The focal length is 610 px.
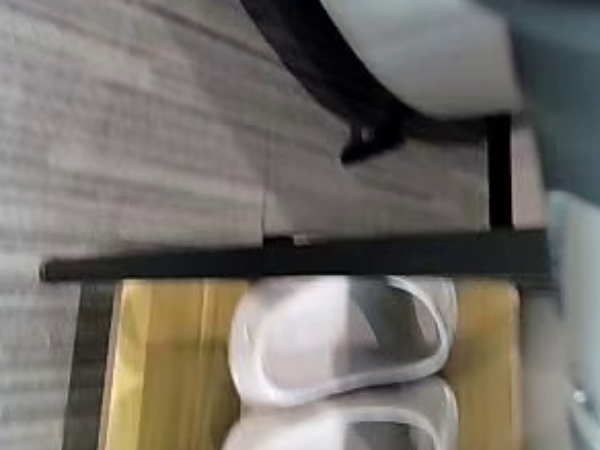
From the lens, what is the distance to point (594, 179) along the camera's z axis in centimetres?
8.2

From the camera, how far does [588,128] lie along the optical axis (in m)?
0.07

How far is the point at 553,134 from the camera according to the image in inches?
3.11

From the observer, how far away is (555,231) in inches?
4.07
